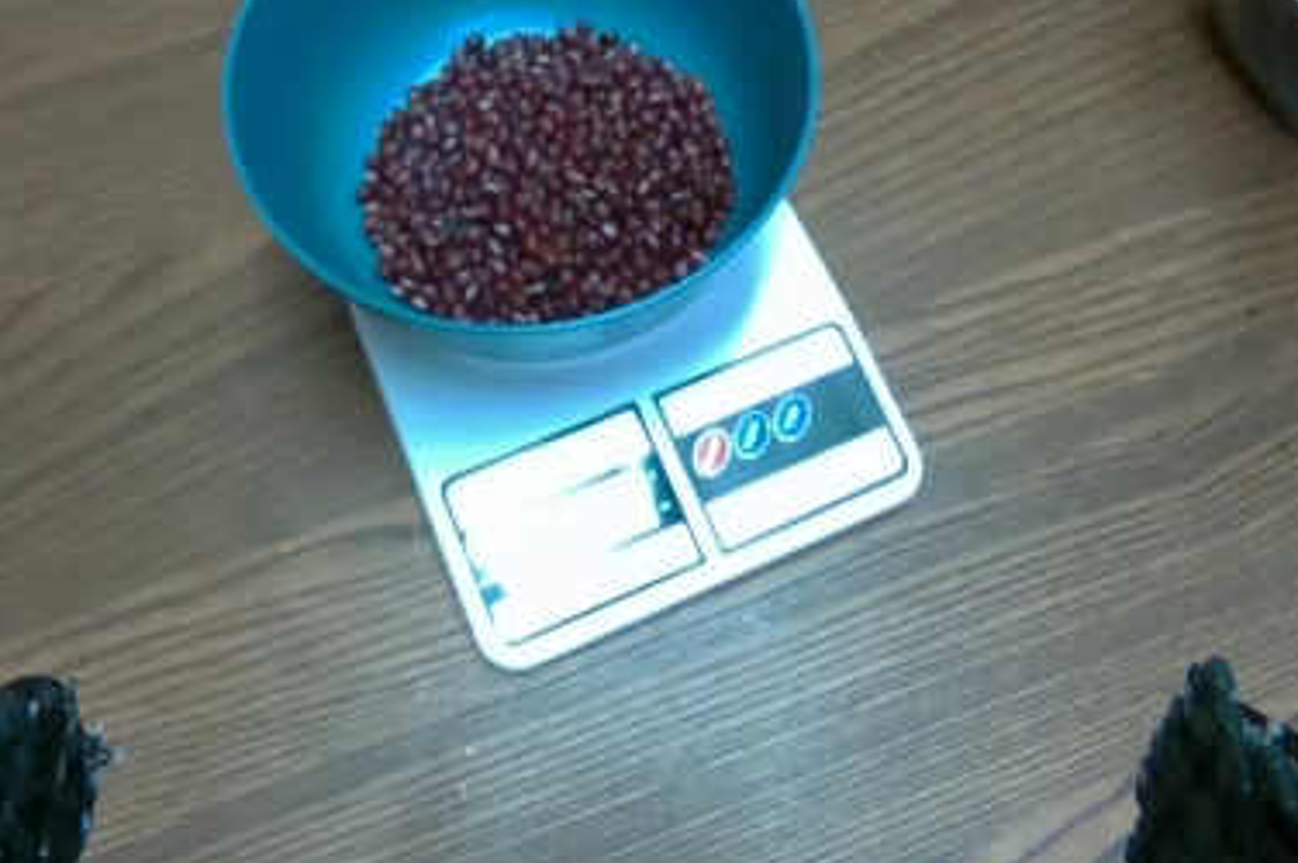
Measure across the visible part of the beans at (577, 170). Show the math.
Real size ≈ 12.1 cm
Opposite edges: (360, 198), (730, 152)
Size in pixels = sqrt((730 - 360)^2 + (198 - 152)^2) = 373 px
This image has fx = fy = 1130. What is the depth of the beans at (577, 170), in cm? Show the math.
Depth = focal length * real size / size in pixels = 1130 * 12.1 / 373 = 36.7 cm
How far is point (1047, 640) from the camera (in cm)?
35.5
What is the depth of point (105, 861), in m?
0.33
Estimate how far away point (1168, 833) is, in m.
0.10
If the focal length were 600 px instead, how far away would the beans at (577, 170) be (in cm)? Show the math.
Depth = focal length * real size / size in pixels = 600 * 12.1 / 373 = 19.5 cm
